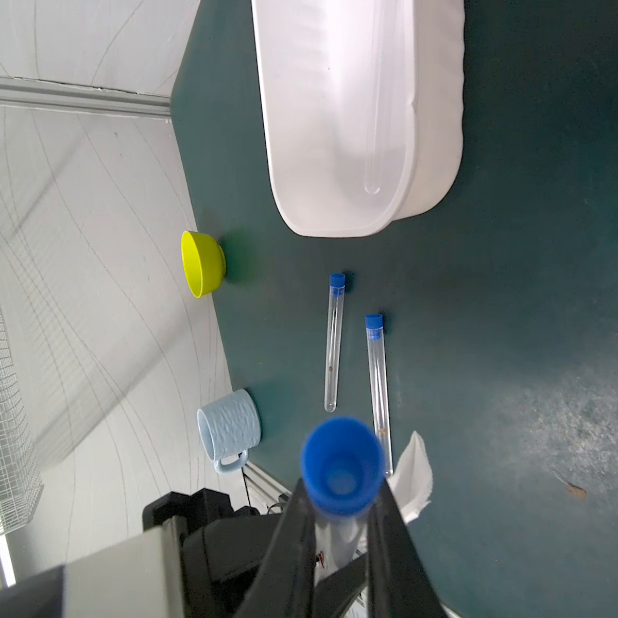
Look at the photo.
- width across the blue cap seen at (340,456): 1.7 centimetres.
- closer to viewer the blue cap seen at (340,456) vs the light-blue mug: The blue cap.
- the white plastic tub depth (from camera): 28.9 centimetres.
